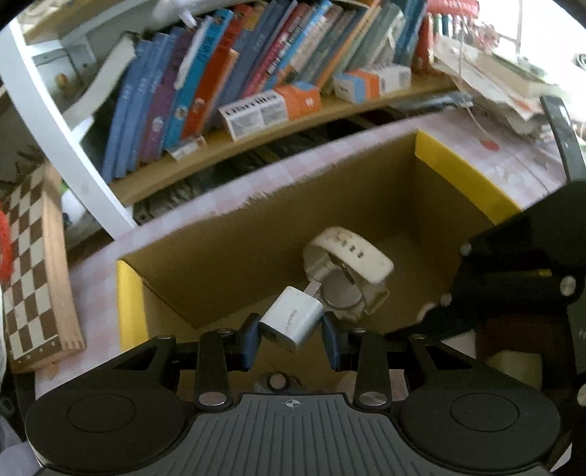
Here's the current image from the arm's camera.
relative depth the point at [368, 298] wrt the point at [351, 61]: -20.8 centimetres
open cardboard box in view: yes
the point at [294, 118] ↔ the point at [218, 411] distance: 39.7 centimetres
